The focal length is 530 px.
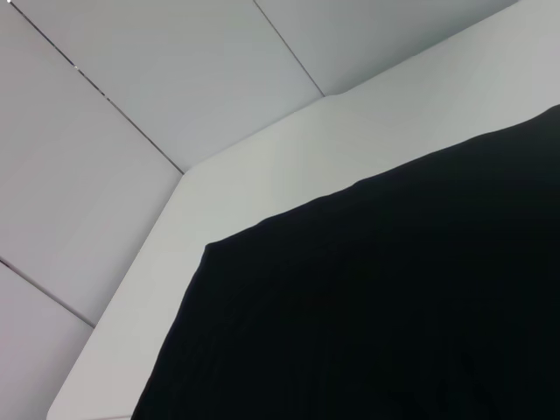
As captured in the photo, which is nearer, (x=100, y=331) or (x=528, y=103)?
(x=528, y=103)

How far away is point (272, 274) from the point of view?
26.18 inches

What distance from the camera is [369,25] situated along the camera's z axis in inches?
32.31

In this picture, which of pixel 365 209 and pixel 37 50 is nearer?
pixel 365 209

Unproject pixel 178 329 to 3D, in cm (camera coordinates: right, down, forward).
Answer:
(-14.6, 16.0, 72.0)

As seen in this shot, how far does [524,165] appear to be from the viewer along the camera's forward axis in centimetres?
50.5

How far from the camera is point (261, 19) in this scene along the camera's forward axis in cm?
86.8

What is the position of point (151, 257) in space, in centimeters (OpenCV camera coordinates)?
(-25.0, 8.7, 99.0)

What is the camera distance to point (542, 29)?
64.3 centimetres

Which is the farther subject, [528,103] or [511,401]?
[528,103]

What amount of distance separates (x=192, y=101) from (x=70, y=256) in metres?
0.37

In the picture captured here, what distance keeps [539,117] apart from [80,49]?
0.82 metres

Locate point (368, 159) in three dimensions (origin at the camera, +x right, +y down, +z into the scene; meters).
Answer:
(0.110, -0.069, 0.705)

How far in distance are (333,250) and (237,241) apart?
0.726 feet

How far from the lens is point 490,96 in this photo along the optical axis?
621mm

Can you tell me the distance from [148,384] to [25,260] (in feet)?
1.25

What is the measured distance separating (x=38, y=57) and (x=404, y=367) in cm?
89.5

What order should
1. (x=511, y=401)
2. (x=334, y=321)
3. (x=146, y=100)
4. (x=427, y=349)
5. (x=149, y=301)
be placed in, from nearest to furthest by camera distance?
(x=511, y=401), (x=427, y=349), (x=334, y=321), (x=149, y=301), (x=146, y=100)

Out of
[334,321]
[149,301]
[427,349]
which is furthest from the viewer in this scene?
[149,301]

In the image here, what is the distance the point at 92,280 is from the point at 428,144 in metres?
0.67

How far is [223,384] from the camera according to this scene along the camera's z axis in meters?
0.58

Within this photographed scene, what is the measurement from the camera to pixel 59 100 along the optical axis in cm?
101.8

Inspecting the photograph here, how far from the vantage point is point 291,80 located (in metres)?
0.95
